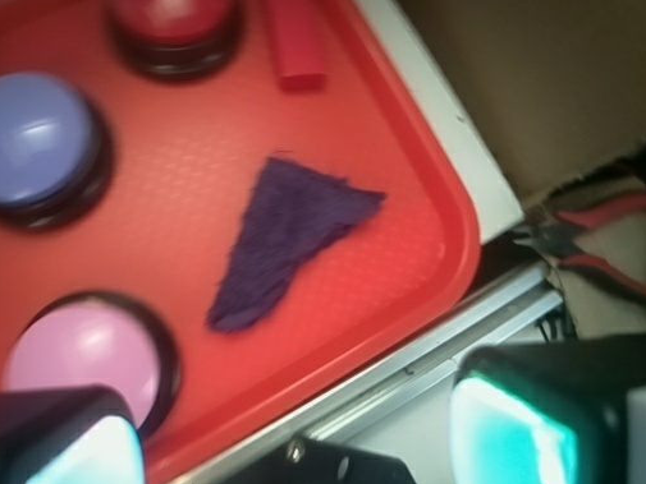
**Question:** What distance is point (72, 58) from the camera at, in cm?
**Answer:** 25.5 centimetres.

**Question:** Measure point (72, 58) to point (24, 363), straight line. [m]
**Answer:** 0.189 metres.

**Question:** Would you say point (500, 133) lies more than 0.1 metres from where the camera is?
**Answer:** Yes.

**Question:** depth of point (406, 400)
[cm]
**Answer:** 23.5 centimetres.

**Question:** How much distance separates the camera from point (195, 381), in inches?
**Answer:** 8.9 inches.

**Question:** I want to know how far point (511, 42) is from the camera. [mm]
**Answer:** 253 millimetres.

